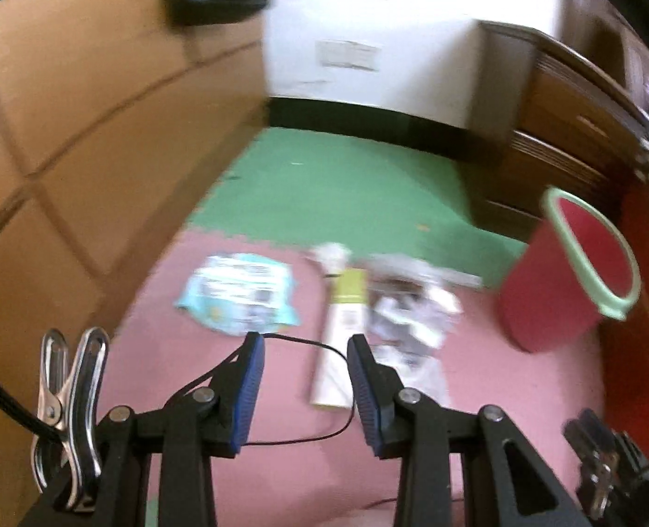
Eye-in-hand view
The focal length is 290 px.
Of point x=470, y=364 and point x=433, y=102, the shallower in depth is point x=470, y=364.
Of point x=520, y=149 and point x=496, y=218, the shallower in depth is point x=520, y=149.
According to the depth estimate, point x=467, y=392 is 42.5 centimeters from the camera.
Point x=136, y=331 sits 45.2 centimeters from the camera.
